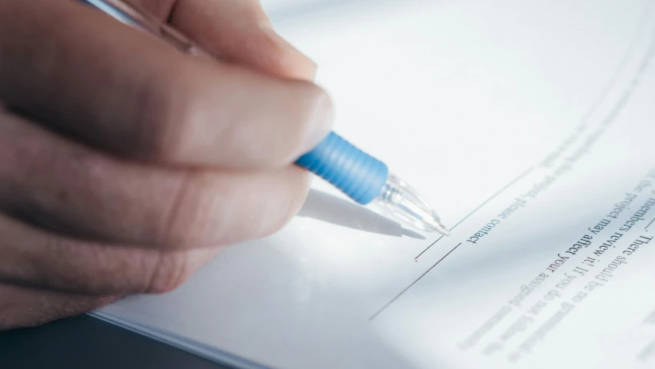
Operator: open gripper how much for the pen grip at pixel (346,168)? Use a full sentence.
Robot: Width-wise, the pen grip at pixel (346,168) comes in at 0.4 inches.
Operator: How wide does the hand have to open to take the clear plastic pen part at pixel (407,207)? Use a full sentence.
Robot: To fit around the clear plastic pen part at pixel (407,207), the fingers should spread 0.3 inches.
Operator: Straight-line distance, the clear plastic pen part at pixel (407,207) to the pen grip at pixel (346,168)? Use a full sentence.
Robot: A straight line from the clear plastic pen part at pixel (407,207) to the pen grip at pixel (346,168) would be 0.7 inches long.
Operator: What's your best estimate of how long the clear plastic pen part at pixel (407,207) is? Use a full sentence.
Robot: In the real world, the longest dimension of the clear plastic pen part at pixel (407,207) is about 0.7 inches.
Operator: Guess how far the pen grip at pixel (346,168) is from the lens. Use a full sentence.
Robot: The camera is separated from the pen grip at pixel (346,168) by 7.3 inches.
